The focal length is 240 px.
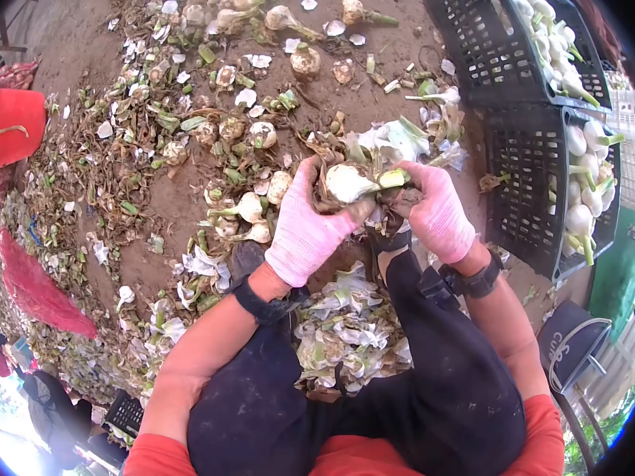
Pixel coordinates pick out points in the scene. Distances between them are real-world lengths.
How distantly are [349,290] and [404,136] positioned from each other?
12.39 inches

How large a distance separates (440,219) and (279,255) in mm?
159

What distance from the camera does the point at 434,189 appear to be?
21.7 centimetres

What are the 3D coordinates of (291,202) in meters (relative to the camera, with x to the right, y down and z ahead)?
(-0.026, -0.035, 0.238)

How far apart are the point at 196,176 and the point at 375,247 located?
370 mm

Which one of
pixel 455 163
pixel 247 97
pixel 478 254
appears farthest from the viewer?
pixel 455 163

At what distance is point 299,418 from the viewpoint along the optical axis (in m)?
0.196

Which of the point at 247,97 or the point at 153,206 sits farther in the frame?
the point at 153,206

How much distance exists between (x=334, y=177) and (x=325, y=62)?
0.277 m

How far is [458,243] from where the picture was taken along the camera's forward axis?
212mm

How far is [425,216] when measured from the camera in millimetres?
214

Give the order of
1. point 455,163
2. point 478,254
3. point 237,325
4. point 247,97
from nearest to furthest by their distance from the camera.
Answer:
point 478,254, point 237,325, point 247,97, point 455,163

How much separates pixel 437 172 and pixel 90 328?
107.7 centimetres

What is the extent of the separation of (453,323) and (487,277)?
0.063 metres

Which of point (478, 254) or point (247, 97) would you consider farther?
point (247, 97)

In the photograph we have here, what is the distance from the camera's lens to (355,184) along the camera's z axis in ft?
0.795

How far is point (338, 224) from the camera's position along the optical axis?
229mm

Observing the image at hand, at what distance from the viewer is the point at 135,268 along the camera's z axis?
502 millimetres

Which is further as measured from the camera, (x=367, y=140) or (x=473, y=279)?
(x=367, y=140)

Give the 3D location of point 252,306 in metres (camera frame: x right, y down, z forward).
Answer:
(-0.066, 0.071, 0.238)

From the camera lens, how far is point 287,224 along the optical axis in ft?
0.779

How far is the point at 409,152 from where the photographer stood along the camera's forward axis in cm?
39.6

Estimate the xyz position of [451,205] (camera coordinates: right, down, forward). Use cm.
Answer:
(13.2, -3.1, 21.1)
